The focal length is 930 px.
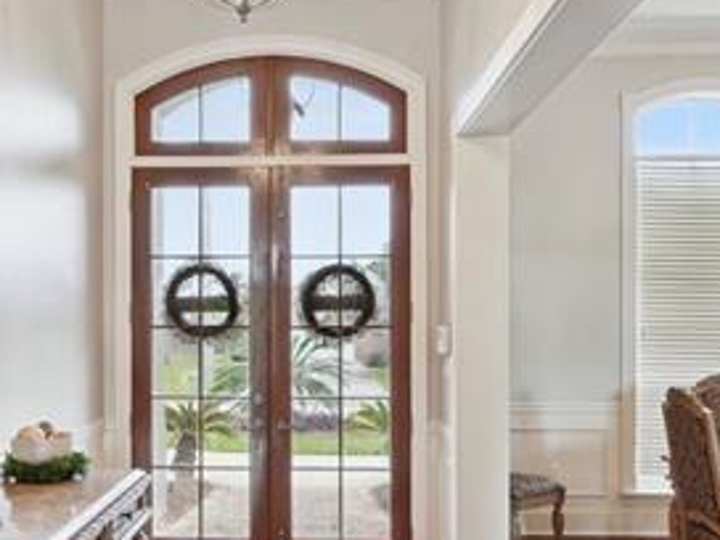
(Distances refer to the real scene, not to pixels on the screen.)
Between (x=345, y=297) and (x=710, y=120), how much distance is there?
3.03 meters

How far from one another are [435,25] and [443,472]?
245cm

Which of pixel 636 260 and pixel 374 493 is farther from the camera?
pixel 636 260

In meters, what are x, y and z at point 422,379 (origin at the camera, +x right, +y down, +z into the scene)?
(0.33, 0.61, 5.15)

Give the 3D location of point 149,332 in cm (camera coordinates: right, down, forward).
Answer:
(-119, 35, 515)

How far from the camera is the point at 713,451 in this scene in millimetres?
4225

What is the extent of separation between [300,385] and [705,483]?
209cm

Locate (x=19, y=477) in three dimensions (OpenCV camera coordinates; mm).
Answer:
(-1162, 710, 3042)

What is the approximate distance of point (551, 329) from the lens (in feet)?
20.9

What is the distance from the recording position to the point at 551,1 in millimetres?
2807

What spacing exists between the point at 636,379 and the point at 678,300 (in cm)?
61

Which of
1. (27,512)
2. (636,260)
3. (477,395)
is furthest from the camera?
(636,260)

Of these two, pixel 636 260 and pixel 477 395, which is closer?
pixel 477 395

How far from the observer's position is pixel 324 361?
203 inches

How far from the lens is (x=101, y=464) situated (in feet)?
16.1

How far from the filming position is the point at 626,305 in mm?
6402

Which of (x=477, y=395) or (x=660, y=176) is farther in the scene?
(x=660, y=176)

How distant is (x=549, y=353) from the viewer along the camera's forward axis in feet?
20.8

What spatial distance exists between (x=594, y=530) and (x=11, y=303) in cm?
436

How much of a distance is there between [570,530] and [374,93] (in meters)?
3.19

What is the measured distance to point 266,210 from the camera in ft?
17.0

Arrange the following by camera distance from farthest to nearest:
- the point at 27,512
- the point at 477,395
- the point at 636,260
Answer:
the point at 636,260, the point at 477,395, the point at 27,512

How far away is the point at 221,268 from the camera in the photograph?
5.18 m
